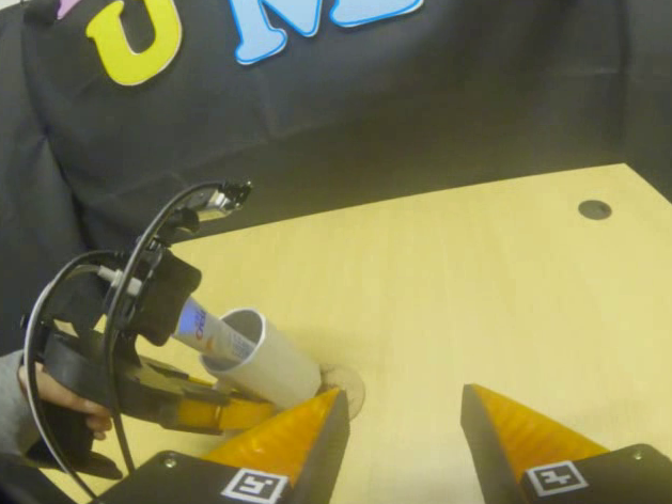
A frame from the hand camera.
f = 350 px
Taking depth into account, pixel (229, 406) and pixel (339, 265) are 31.6 cm apart.
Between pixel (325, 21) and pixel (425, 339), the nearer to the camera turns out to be pixel (425, 339).
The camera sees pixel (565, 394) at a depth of 23.9 cm.
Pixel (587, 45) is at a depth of 33.6 cm.
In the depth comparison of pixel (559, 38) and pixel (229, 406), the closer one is pixel (229, 406).
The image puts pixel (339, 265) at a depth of 53.2 cm.
